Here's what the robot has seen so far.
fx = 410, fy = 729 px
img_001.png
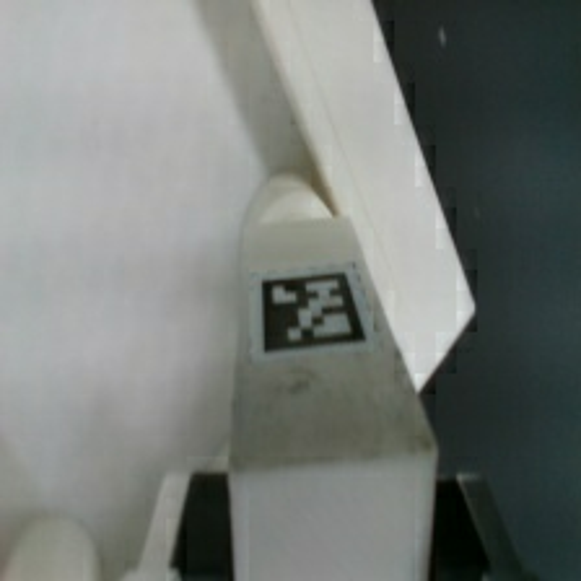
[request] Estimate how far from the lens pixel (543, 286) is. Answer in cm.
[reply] ~17.7 centimetres
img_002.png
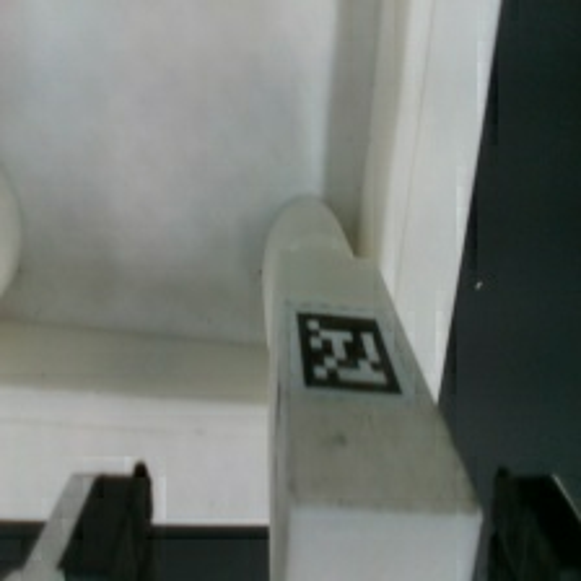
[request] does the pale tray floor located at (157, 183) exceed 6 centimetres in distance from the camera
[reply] yes
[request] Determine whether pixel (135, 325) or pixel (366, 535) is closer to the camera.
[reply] pixel (366, 535)
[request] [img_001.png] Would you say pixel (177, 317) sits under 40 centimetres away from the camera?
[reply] yes
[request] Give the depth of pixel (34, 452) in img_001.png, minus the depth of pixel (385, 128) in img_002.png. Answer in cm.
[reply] 2.1 centimetres
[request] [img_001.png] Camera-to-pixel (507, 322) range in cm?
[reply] ~17.7 centimetres
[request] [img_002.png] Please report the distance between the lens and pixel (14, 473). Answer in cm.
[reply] ~12.8 centimetres
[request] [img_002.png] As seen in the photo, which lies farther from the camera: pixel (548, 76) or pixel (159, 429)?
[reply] pixel (548, 76)
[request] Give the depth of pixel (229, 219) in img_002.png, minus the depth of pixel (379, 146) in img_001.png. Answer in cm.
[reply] 2.1 centimetres
